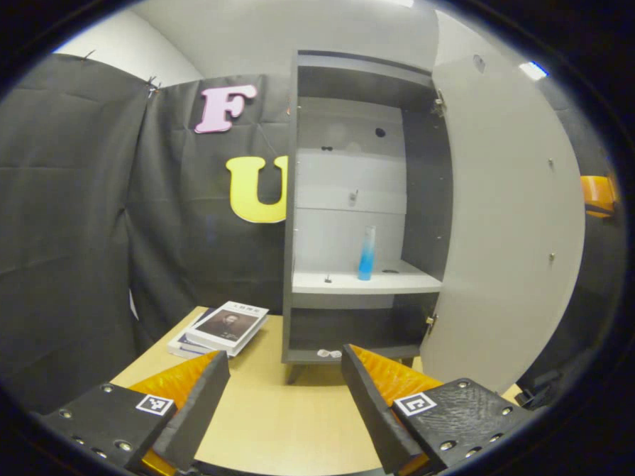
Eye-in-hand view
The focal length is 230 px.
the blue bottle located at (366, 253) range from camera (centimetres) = 14.4
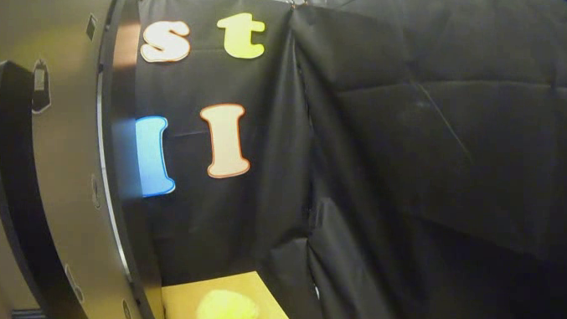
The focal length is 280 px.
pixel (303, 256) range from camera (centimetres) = 96.7
